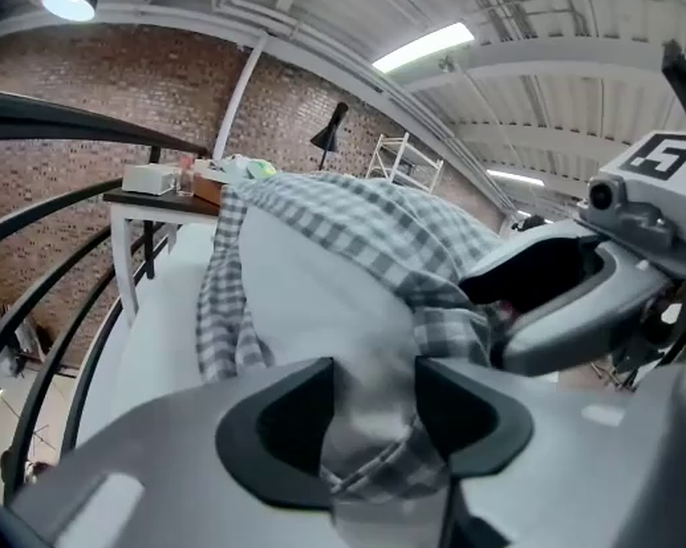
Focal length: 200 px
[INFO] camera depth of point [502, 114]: 1.944 metres
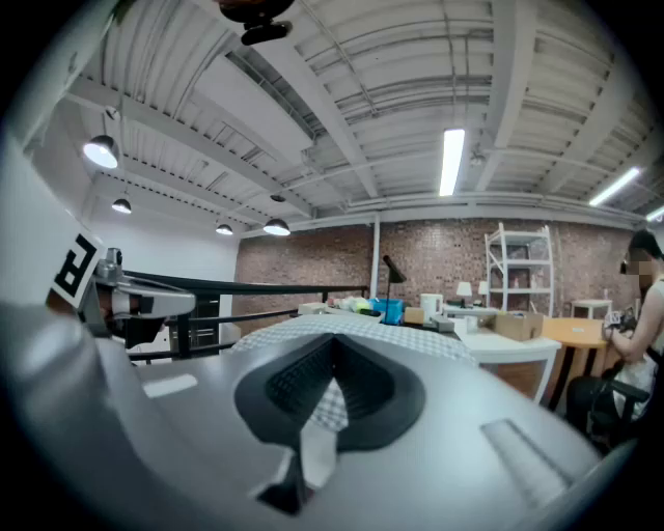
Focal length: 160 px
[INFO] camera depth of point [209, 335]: 4.800 metres
